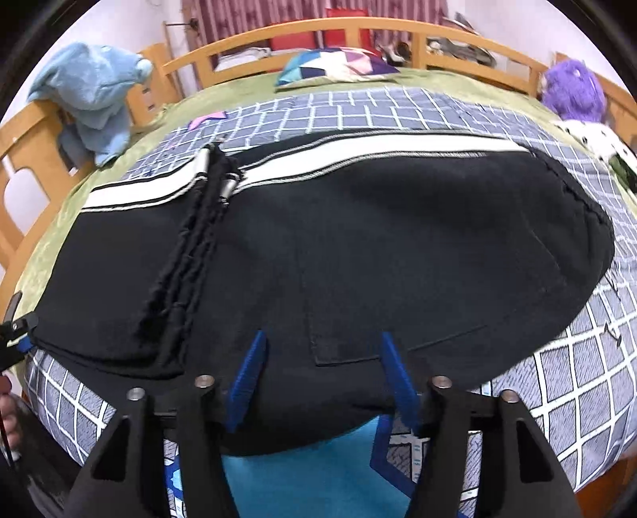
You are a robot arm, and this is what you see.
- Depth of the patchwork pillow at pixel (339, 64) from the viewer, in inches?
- Roughly 20.6 in.
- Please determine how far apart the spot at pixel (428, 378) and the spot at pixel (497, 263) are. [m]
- Estimated: 0.112 m.
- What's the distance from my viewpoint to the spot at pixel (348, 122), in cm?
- The camera is 30.5 cm from the spot at pixel (348, 122).
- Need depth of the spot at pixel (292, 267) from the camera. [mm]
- 157 mm from the camera.
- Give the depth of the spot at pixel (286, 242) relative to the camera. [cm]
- Approximately 16.7 cm.
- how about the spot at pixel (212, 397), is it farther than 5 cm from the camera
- Yes.
